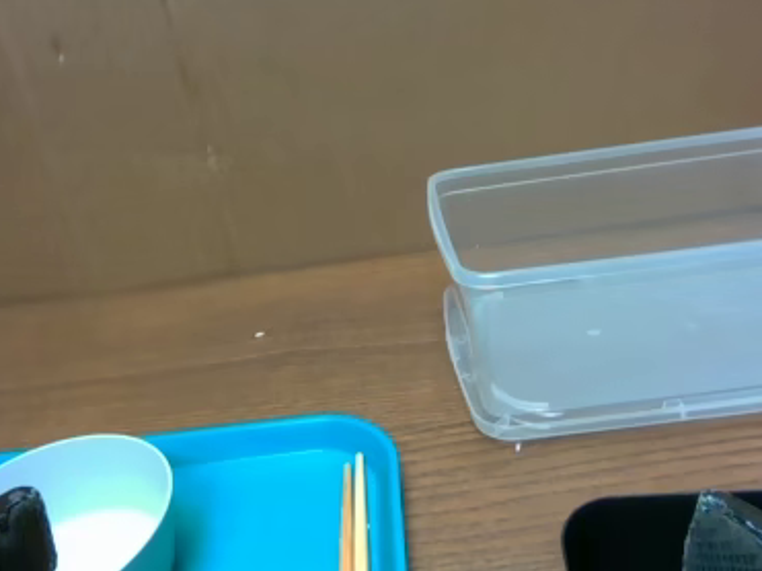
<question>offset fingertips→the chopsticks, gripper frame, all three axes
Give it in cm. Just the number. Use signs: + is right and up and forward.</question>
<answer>-0.7, -17.7, 16.7</answer>
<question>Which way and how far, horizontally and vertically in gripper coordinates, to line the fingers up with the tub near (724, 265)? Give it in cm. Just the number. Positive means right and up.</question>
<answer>17.5, -5.8</answer>
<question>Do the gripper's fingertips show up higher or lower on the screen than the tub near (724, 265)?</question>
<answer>lower</answer>
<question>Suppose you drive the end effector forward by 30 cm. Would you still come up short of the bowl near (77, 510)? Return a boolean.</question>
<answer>false</answer>
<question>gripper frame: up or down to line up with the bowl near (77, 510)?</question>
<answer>down</answer>
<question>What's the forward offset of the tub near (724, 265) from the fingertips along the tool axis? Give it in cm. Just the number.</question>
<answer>23.1</answer>
